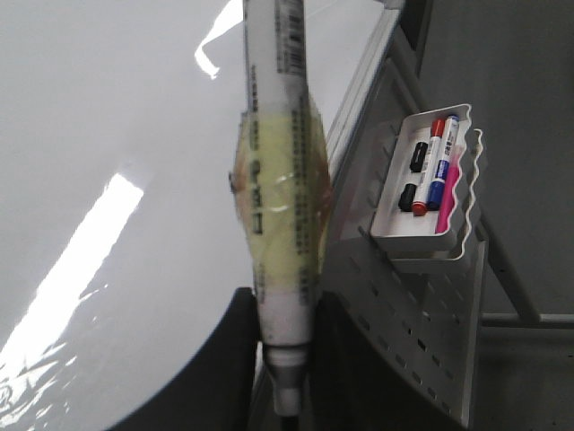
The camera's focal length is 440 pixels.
Question: Please compare the spot at pixel 317,357 and the spot at pixel 519,398 and say which is nearer to the camera.
Answer: That would be the spot at pixel 317,357.

Question: Is the spot at pixel 526,377 less than 47 centimeters from the camera?
Answer: nope

Question: need distance the spot at pixel 526,377 to the spot at pixel 328,203
Answer: approx 105.5 centimeters

Question: How far is the spot at pixel 396,365 located from the spot at pixel 431,318?
Answer: Approximately 10.8 centimeters.

